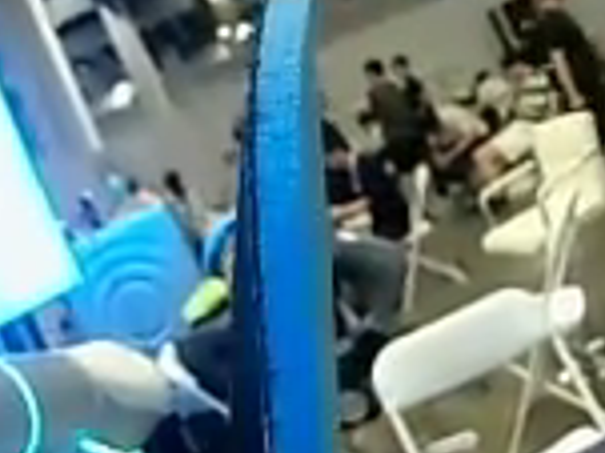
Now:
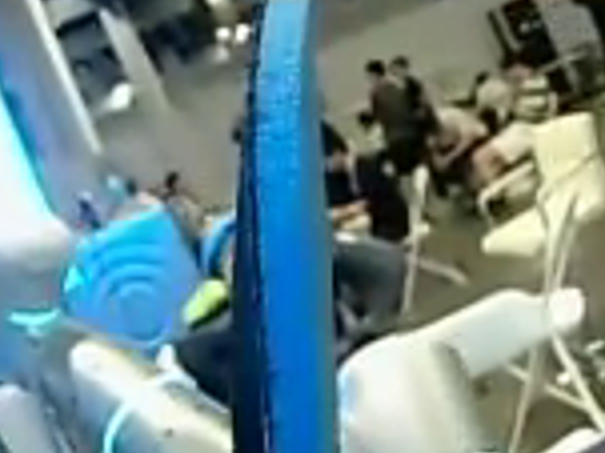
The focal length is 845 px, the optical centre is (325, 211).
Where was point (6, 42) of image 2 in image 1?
[7, 40]
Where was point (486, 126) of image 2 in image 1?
[487, 124]
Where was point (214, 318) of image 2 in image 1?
[215, 317]
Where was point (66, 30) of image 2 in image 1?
[66, 28]
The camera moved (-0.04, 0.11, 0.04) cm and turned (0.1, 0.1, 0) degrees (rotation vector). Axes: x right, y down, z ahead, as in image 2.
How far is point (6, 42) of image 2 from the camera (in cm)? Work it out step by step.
In image 1: (7, 40)
Lens distortion: too large to triangulate
Depth by eye ≈ 589.9 cm
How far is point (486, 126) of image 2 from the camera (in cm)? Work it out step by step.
In image 1: (487, 124)
Lens distortion: small
Corrected for the turn = (487, 124) rotated by (-0.1, -0.1, 0) degrees = (485, 126)
Shift in x = 485 - 486 = -1 px, too small to triangulate
Depth by eye ≈ 655.4 cm
